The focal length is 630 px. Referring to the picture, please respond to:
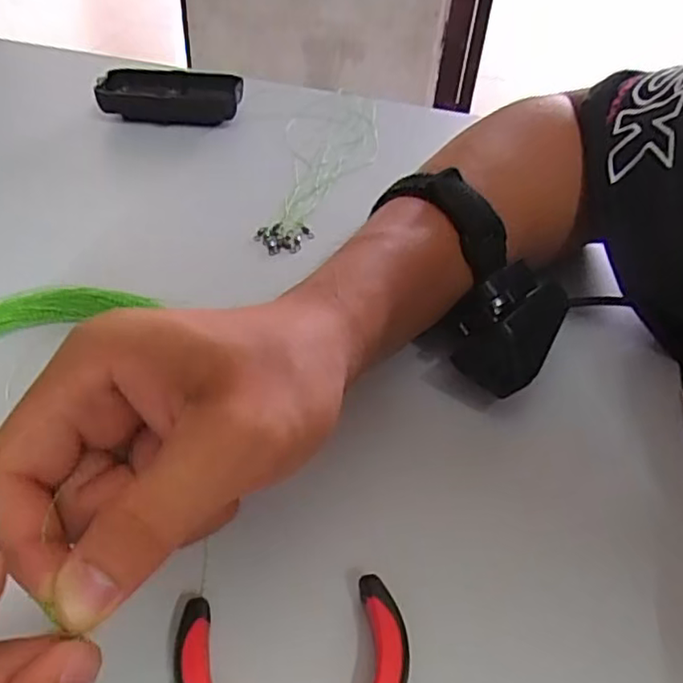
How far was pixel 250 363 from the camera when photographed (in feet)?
0.610

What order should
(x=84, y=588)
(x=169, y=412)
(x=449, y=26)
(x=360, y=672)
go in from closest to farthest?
(x=84, y=588) → (x=169, y=412) → (x=360, y=672) → (x=449, y=26)

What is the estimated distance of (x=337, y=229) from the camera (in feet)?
1.322

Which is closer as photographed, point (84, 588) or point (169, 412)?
point (84, 588)

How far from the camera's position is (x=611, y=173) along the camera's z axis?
1.042 feet

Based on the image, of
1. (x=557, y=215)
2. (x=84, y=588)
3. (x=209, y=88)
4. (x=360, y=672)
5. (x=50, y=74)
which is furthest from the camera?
(x=50, y=74)

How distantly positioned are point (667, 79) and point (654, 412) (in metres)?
0.157

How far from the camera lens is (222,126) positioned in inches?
19.53

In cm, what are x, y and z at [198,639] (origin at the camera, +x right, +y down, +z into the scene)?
(-4.5, 9.5, 19.7)

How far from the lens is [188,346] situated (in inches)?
7.22

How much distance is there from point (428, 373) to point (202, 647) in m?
0.165

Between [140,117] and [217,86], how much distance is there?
7.0 cm

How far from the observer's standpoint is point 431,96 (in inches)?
60.53

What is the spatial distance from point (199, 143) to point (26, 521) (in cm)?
40.7

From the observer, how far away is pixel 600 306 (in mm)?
346

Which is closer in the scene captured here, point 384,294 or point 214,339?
point 214,339

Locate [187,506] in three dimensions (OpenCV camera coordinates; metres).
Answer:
(-0.041, 0.044, 0.165)

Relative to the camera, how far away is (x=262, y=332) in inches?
7.85

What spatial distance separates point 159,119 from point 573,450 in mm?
390

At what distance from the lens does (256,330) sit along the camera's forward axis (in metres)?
0.199

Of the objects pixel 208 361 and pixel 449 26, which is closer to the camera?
pixel 208 361

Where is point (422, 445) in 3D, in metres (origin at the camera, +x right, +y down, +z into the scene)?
(0.038, 0.049, 0.302)

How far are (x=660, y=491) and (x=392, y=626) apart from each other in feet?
0.462
